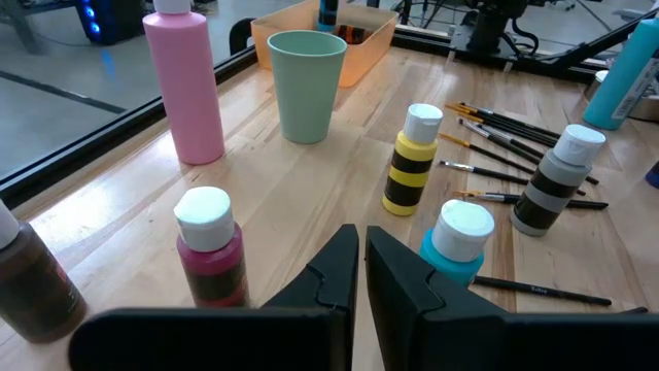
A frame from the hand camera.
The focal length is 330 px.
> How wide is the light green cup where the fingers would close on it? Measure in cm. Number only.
6.6
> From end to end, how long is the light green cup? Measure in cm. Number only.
12.5
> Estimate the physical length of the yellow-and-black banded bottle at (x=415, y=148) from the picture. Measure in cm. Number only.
10.1
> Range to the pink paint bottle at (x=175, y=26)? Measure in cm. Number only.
26.4
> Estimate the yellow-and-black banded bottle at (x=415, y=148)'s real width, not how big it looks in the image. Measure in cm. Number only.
3.1
